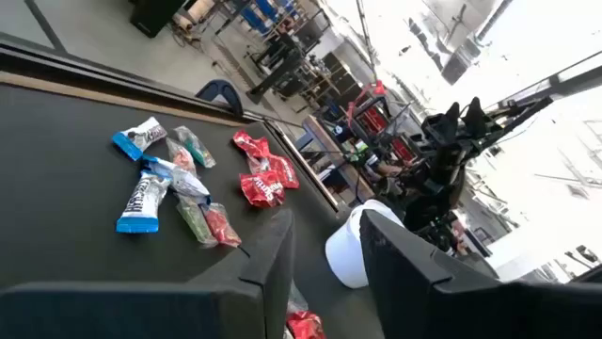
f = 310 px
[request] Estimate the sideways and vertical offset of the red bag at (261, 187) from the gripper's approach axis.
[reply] It's 8.0 cm left and 14.1 cm down.
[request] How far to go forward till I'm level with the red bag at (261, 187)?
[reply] About 36.9 cm, forward only.
